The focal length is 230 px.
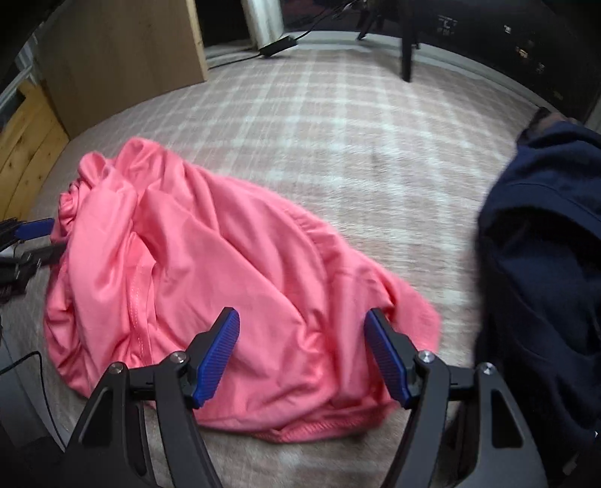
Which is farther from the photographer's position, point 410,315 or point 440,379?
point 410,315

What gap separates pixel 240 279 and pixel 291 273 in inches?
1.06

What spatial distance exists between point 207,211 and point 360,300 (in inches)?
4.04

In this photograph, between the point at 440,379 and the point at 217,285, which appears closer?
the point at 440,379

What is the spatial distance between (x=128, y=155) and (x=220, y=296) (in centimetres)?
17.9

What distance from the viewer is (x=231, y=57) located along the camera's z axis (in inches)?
12.44

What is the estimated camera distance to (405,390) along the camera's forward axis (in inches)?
2.32

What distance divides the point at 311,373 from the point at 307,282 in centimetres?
4.5

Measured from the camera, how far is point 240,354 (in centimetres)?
10.4

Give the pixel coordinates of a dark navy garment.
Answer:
[545,244]

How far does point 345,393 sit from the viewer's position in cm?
9.4

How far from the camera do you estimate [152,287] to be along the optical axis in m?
0.12

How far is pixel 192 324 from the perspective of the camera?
11.1 cm

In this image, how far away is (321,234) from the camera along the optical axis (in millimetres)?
129

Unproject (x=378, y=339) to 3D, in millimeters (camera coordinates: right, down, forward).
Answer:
(31, 35, 87)

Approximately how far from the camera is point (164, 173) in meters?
0.15

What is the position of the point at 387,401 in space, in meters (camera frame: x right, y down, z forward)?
(0.042, 0.073, 0.092)

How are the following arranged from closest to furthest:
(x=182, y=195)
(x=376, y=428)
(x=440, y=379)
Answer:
(x=440, y=379) < (x=376, y=428) < (x=182, y=195)
